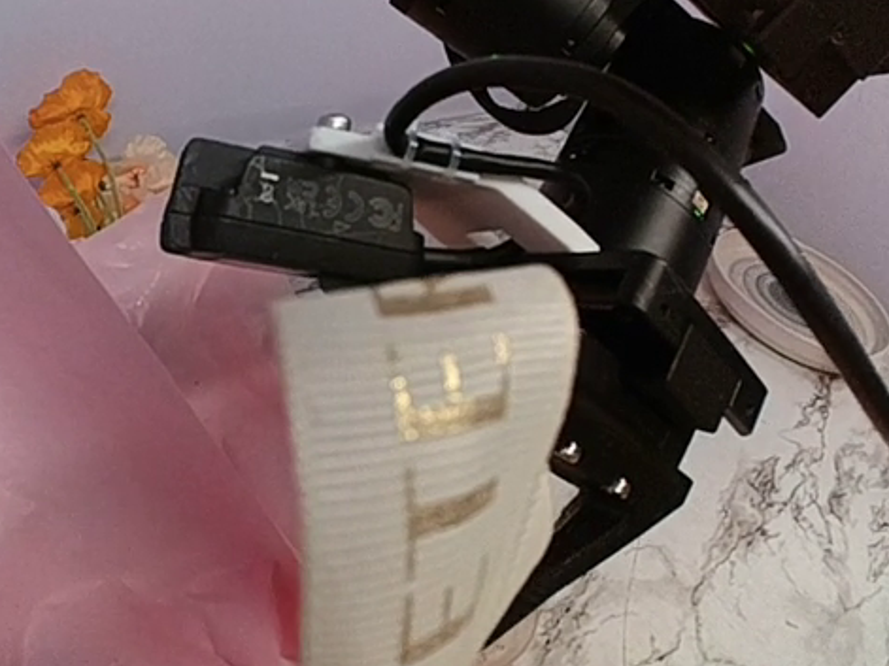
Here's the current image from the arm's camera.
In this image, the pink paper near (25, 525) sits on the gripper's left.
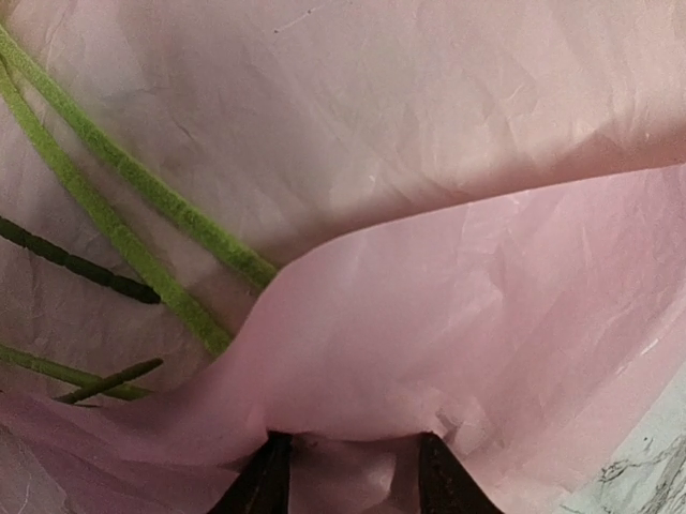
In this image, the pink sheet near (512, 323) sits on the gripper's right.
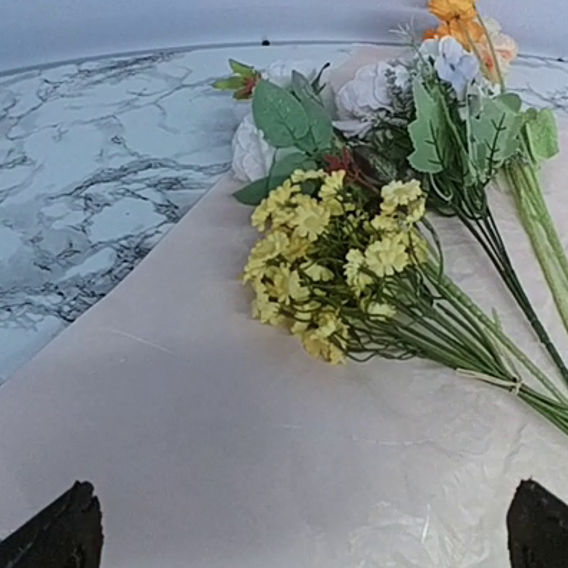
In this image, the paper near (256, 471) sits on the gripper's left.
